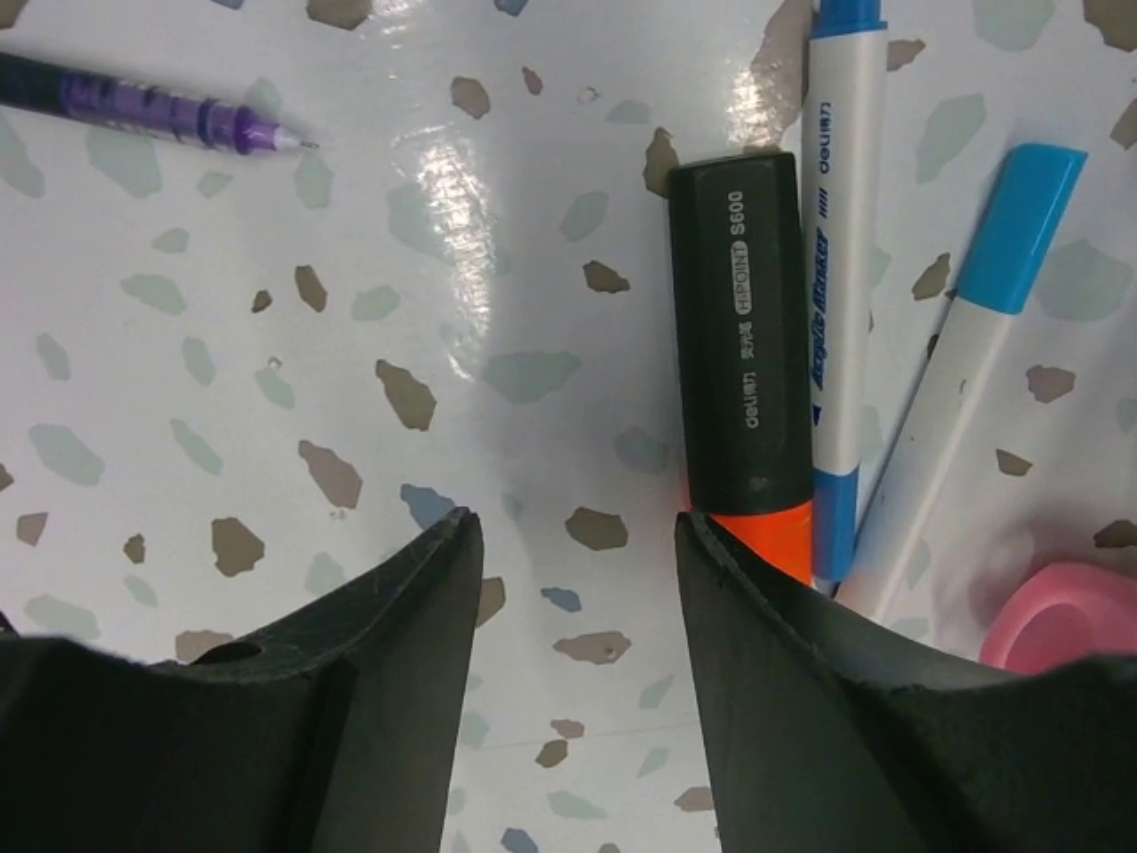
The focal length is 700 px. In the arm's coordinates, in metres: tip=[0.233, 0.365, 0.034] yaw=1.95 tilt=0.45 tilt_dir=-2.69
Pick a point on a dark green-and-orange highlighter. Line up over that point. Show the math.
Dark green-and-orange highlighter: pixel (738, 356)
Spot straight below the gripper: (580, 472)
Error right in the picture ~ 0.032 m
Error up in the picture ~ 0.036 m
Picture right, in the arm's axes = (cos(yaw), sin(yaw)) = (cos(1.95), sin(1.95)) = (-0.370, 0.929)
Picture up, in the arm's axes = (-sin(yaw), cos(yaw)) = (-0.929, -0.370)
Move = error right * picture right + error up * picture up = 0.032 * (-0.370, 0.929) + 0.036 * (-0.929, -0.370) = (-0.045, 0.016) m
Target = tip + move = (0.233, 0.365) + (-0.045, 0.016) = (0.188, 0.381) m
Length of the move = sqrt((-0.045)**2 + 0.016**2) = 0.048 m
Lined up already (within 0.02 m)? 0.048 >= 0.02, so no
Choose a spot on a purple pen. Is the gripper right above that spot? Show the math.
Purple pen: pixel (144, 111)
Spot straight below the gripper: (580, 472)
Error right in the picture ~ -0.083 m
Error up in the picture ~ 0.080 m
Picture right, in the arm's axes = (cos(yaw), sin(yaw)) = (cos(1.95), sin(1.95)) = (-0.370, 0.929)
Picture up, in the arm's axes = (-sin(yaw), cos(yaw)) = (-0.929, -0.370)
Move = error right * picture right + error up * picture up = -0.083 * (-0.370, 0.929) + 0.080 * (-0.929, -0.370) = (-0.044, -0.107) m
Target = tip + move = (0.233, 0.365) + (-0.044, -0.107) = (0.189, 0.258) m
Length of the move = sqrt((-0.044)**2 + (-0.107)**2) = 0.116 m
Lined up (within 0.02 m)? 0.116 >= 0.02, so no
